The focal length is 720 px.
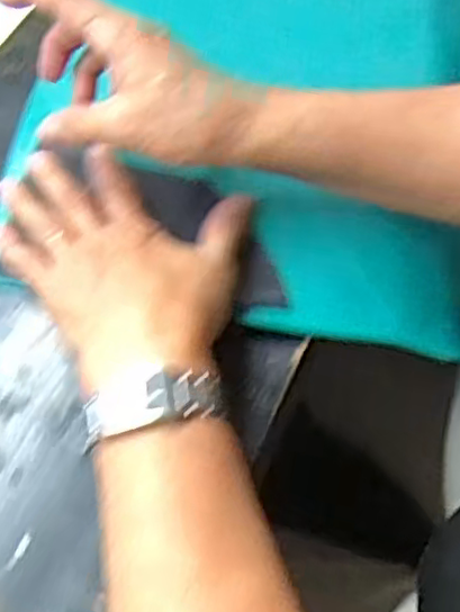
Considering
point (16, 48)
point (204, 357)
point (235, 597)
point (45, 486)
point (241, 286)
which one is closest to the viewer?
point (235, 597)

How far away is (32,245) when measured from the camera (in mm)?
392

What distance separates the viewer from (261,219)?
0.41 metres

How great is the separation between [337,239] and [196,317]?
0.13 metres

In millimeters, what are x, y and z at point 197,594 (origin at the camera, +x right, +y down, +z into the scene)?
(-11, 95, 252)

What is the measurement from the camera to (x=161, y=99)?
33.7 centimetres

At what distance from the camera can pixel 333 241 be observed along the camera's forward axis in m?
0.42

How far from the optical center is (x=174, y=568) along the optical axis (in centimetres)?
25.5

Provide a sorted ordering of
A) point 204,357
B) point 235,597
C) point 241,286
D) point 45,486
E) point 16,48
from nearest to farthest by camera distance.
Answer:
point 235,597 < point 204,357 < point 45,486 < point 241,286 < point 16,48

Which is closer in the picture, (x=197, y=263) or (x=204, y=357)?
(x=204, y=357)

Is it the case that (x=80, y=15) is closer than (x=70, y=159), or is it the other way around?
(x=80, y=15)

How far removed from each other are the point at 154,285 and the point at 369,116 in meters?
0.13

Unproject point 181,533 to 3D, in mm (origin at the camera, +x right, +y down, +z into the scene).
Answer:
(-17, 78, 261)

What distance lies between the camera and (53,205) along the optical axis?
0.41m

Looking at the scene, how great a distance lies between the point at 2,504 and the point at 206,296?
0.14 meters

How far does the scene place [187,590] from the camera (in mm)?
252

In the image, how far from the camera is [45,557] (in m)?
0.33

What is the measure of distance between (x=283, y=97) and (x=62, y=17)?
0.398 feet

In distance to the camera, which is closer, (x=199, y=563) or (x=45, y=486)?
(x=199, y=563)

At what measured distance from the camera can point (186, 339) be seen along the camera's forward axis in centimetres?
30.9

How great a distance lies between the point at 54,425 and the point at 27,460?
20 millimetres

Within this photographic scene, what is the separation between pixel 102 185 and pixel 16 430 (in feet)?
0.47

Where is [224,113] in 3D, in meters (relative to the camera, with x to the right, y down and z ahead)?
(-0.003, -0.094, 0.341)
